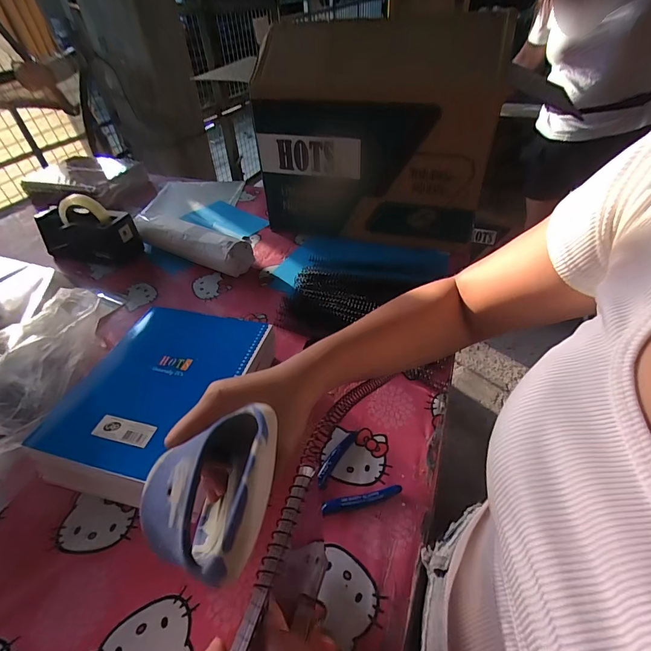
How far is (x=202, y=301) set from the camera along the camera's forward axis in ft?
2.287

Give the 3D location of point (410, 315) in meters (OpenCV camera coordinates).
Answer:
(0.077, -0.009, 0.335)

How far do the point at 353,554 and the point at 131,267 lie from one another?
691mm

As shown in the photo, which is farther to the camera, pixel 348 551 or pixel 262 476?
pixel 348 551

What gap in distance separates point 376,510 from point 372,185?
64.7cm

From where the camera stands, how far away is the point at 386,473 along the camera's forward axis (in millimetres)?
434

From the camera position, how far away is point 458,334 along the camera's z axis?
1.106 feet

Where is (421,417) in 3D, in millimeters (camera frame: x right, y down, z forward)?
(127, 121, 487)

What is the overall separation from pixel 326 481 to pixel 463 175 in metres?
0.565

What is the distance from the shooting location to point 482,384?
1601mm

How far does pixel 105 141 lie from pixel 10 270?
1.966m

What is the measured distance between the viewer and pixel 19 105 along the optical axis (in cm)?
167.0

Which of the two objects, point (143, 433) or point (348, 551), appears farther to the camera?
point (143, 433)

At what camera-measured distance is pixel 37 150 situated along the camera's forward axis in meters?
1.698

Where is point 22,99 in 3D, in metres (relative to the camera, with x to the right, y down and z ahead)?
(-1.360, -1.013, 1.662)

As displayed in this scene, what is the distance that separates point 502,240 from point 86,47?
2.242 meters

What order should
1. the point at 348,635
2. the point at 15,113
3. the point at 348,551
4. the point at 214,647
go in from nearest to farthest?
the point at 214,647, the point at 348,635, the point at 348,551, the point at 15,113

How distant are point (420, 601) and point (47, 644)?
343mm

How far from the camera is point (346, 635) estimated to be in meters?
0.331

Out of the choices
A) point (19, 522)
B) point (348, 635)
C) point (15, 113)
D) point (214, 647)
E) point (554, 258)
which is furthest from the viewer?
point (15, 113)

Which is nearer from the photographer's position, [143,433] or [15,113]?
[143,433]

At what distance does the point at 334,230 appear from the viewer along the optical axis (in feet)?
3.007

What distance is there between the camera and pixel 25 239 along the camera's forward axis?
913 mm
